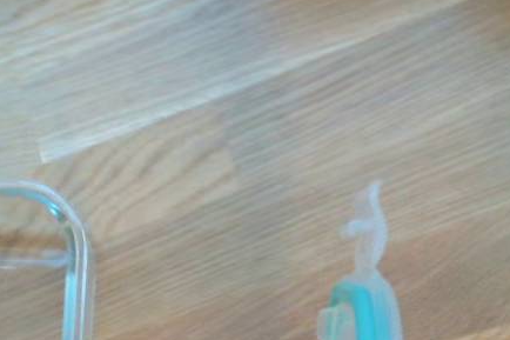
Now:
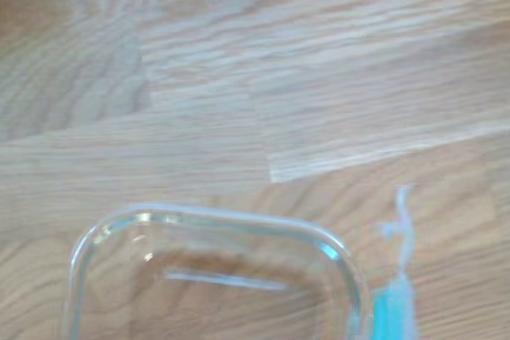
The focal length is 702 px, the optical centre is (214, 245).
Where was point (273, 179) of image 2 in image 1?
[43, 160]
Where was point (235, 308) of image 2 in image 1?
[15, 279]
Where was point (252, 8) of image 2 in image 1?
[17, 15]
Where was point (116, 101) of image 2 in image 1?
out of view
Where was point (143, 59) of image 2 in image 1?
out of view
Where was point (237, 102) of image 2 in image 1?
[9, 96]
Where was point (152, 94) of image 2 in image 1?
out of view
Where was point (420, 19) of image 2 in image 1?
[157, 3]
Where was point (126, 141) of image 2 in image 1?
out of view
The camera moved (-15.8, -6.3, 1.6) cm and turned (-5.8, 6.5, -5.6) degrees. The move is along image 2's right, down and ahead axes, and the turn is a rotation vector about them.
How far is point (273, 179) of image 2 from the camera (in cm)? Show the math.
Same point in image 1: (43, 160)
Lens distortion: small
Corrected for the turn = (43, 160) rotated by (5.8, -6.5, 5.6) degrees = (-35, 61)
Disparity in x = -35 − 273 = -308 px
Pixels from centre = -35 − 214 = -249 px
Depth = (focal length × move right − pixels from centre × move ahead) / disparity = (702 × (-15.8) − (-249) × 1.6) / (-308) = (-11091.6 − (-398.4)) / (-308) = -10693.2 / (-308) = 34.7 cm
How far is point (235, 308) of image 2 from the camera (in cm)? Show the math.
Same point in image 1: (15, 279)
Lens distortion: small
Corrected for the turn = (15, 279) rotated by (5.8, -6.5, 5.6) degrees = (-74, 183)
Disparity in x = -74 − 235 = -309 px
Pixels from centre = -74 − 214 = -288 px
Depth = (focal length × move right − pixels from centre × move ahead) / disparity = (702 × (-15.8) − (-288) × 1.6) / (-309) = (-11091.6 − (-460.8)) / (-309) = -10630.8 / (-309) = 34.4 cm
